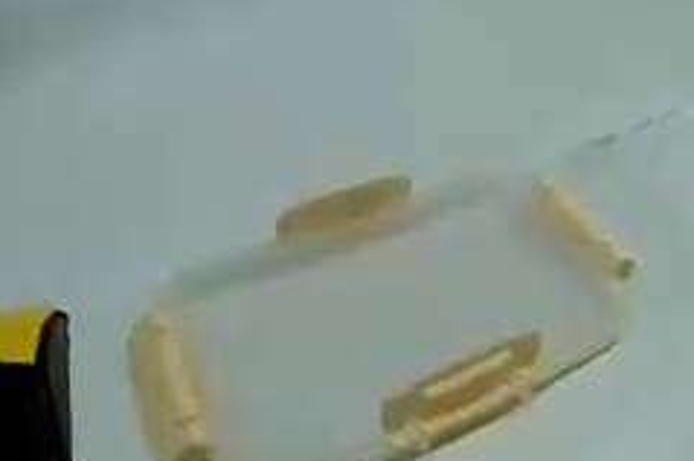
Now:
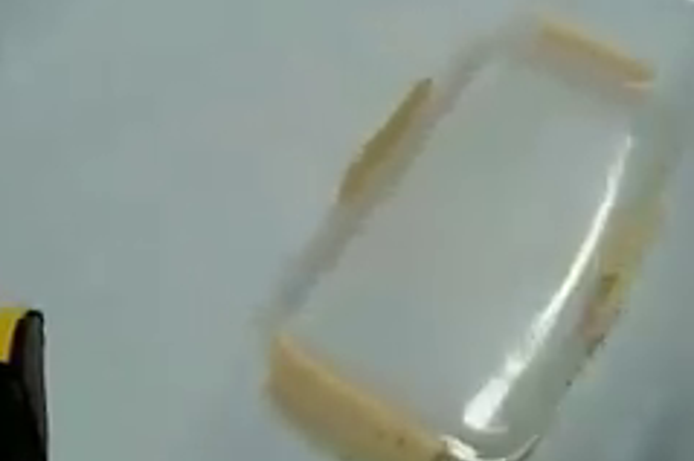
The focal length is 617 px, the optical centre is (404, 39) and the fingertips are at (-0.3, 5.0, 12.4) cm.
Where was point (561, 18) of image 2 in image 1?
[568, 197]
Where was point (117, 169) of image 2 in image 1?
[155, 146]
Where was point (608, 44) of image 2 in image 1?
[602, 231]
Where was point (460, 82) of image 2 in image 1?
[446, 206]
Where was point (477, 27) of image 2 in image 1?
[494, 169]
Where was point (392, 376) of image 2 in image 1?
[219, 382]
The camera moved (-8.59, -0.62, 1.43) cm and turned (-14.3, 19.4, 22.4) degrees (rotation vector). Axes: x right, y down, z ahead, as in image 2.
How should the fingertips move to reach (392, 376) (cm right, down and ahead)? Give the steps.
Same point in image 1: (219, 382)
Lens distortion: large, but it has little effect on this depth
Without the rotation = (219, 382) rotated by (14.3, -19.4, -22.4) degrees = (129, 316)
Disparity in x = 129 - 392 = -263 px
Pixels from centre = 129 - 404 = -275 px
Depth = (focal length · move right - pixels from centre · move ahead) / disparity = (617 · (-8.59) - (-275) · 1.43) / (-263) = (-5300.03 - (-393.25)) / (-263) = -4906.78 / (-263) = 18.7 cm
Right of the camera ≈ -0.4 cm
Down from the camera ≈ 11.5 cm
From the fingertips = (right, down, depth) - fingertips = (-0.4, 11.5, 18.7) - (-0.3, 5.0, 12.4) = (-0.1, 6.5, 6.3) cm
Between the fingers? no
